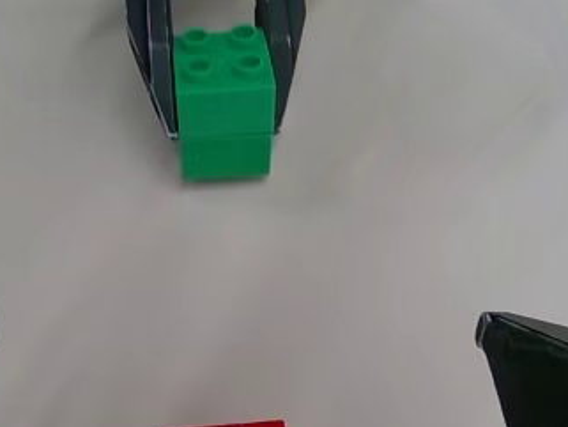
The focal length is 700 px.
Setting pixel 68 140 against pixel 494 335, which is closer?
pixel 494 335

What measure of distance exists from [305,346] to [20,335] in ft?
0.278

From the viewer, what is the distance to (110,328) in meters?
0.202

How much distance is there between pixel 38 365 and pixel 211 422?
0.179 feet

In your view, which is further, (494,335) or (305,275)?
(305,275)

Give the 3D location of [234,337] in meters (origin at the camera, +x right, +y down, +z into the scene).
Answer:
(-0.014, 0.036, 0.200)

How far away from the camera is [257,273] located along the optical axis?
216mm

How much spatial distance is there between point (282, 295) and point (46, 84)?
0.457 ft

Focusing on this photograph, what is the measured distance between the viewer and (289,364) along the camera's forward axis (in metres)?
0.194

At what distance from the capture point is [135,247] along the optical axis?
0.732ft

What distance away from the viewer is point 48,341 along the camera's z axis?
19.8 cm

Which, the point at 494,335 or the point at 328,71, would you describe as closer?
the point at 494,335

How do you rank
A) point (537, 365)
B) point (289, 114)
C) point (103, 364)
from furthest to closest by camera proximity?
1. point (289, 114)
2. point (103, 364)
3. point (537, 365)

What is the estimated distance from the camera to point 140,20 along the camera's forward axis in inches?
9.60

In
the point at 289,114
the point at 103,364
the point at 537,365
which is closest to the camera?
the point at 537,365

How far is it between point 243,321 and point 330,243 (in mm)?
40

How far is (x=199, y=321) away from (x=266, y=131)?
6.5cm

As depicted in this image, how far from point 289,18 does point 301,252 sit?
0.274ft

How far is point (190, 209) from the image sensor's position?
0.234 metres

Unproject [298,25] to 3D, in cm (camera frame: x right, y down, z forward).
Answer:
(0.4, -6.4, 25.0)

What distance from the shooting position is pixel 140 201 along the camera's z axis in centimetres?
23.7

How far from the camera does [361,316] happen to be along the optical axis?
0.205 meters

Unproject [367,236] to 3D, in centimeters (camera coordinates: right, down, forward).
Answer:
(2.6, 0.8, 22.6)
